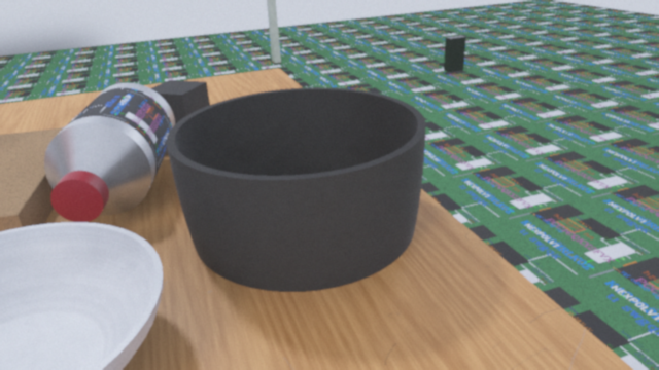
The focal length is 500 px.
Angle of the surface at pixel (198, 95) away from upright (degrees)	0
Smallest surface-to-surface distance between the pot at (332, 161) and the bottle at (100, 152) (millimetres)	31
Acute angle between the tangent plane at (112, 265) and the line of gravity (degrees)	42
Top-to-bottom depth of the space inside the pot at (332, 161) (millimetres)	68
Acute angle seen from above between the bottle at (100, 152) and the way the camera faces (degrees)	5
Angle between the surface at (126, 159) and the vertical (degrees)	20
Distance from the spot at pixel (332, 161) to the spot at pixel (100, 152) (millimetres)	164
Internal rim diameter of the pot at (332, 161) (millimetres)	145
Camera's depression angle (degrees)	27
